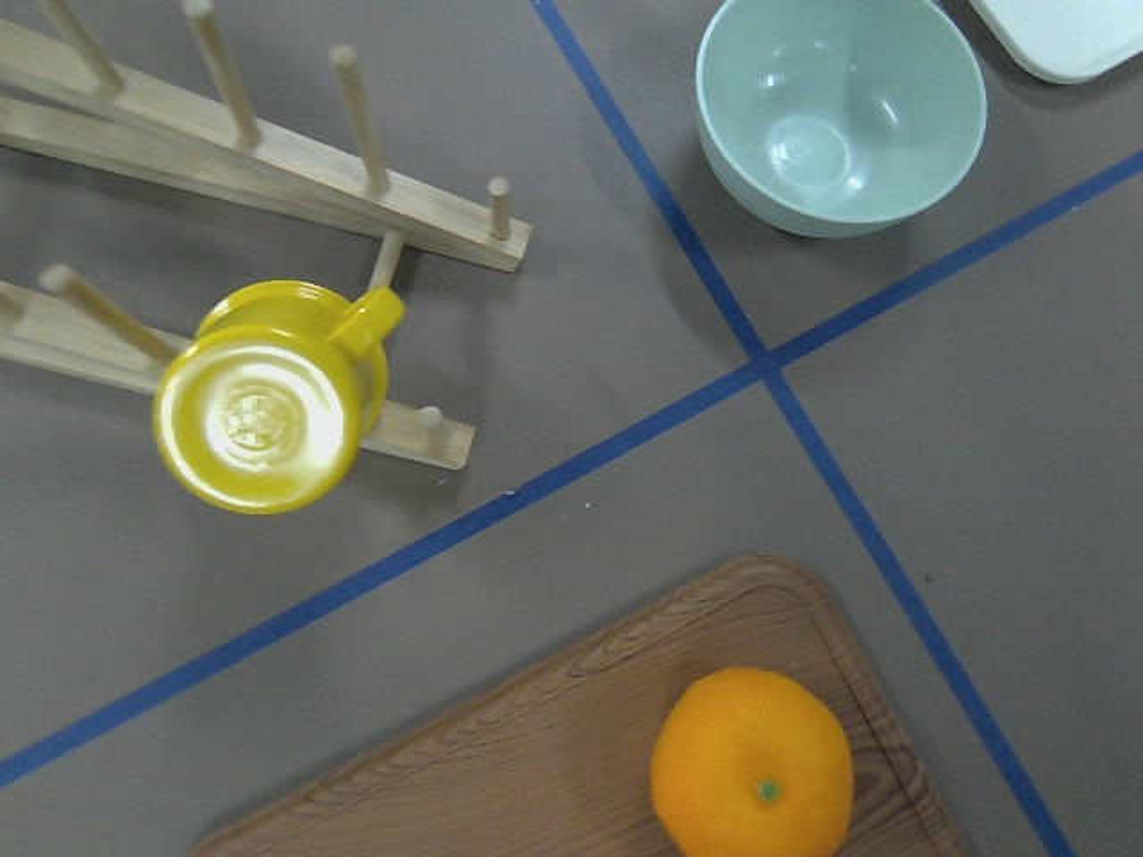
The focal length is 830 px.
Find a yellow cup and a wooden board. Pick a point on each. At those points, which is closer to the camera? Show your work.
Yellow cup: at (268, 406), depth ≈ 27.2 cm
Wooden board: at (533, 768), depth ≈ 33.7 cm
Comparison: 27.2 < 33.7
Closer: yellow cup
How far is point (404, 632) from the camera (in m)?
0.36
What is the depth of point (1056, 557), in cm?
38.6
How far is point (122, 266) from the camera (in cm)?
38.7
